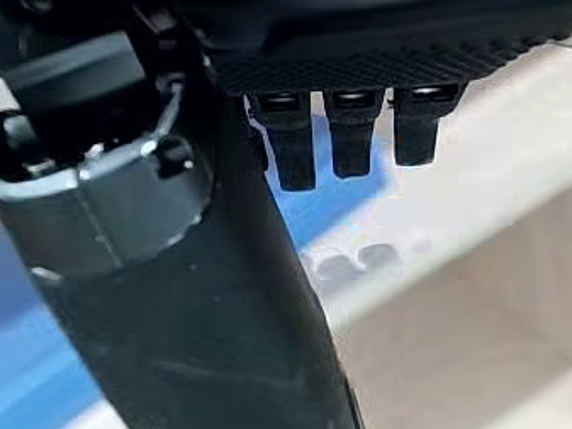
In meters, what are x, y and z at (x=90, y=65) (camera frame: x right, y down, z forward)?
(-0.021, -0.016, 0.056)

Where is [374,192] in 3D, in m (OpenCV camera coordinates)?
(0.044, -0.011, 0.254)

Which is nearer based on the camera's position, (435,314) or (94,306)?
(94,306)

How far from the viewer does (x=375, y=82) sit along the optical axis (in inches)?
2.74

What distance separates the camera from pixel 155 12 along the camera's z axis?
0.178 feet

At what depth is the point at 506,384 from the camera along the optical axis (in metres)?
0.482

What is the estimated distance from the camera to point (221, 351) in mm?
65

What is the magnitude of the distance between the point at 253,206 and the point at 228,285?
11 mm

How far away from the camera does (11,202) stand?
5.4cm

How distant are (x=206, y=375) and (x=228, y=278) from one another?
0.046 ft

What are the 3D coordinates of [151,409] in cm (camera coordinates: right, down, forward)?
(-1.8, 2.6, 6.8)

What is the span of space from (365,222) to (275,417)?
0.179 meters

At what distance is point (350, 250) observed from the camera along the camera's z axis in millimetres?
236

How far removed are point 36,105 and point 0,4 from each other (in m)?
0.011

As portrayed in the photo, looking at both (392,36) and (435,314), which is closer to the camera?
(392,36)

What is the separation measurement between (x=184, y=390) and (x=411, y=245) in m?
0.172

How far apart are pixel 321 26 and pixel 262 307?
3.5 centimetres

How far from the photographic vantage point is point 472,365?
508mm

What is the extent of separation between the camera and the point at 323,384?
75 mm

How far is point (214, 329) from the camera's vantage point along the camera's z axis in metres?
0.064
